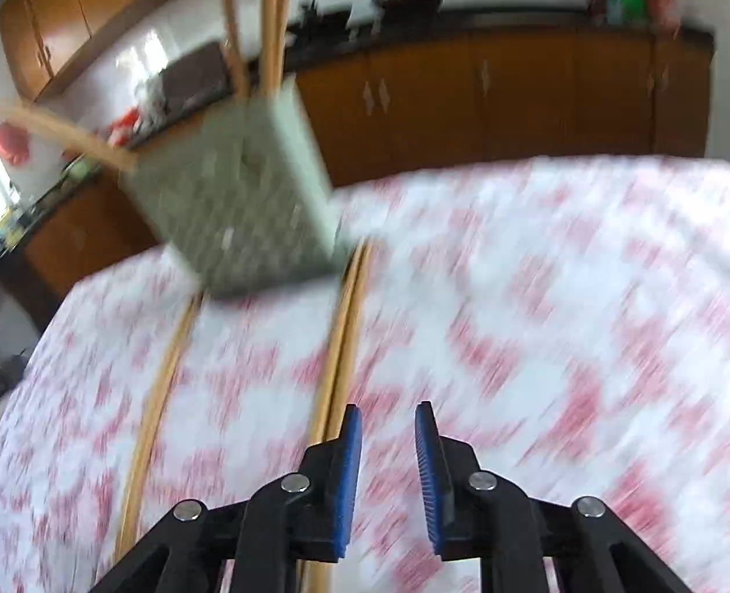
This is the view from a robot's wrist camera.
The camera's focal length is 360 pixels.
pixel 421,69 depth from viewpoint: 106 centimeters.
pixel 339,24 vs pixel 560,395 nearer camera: Pixel 560,395.
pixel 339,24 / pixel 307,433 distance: 153 centimeters.
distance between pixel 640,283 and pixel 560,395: 11 centimeters.
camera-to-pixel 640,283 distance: 18 centimeters.
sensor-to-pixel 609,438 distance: 13 centimeters.
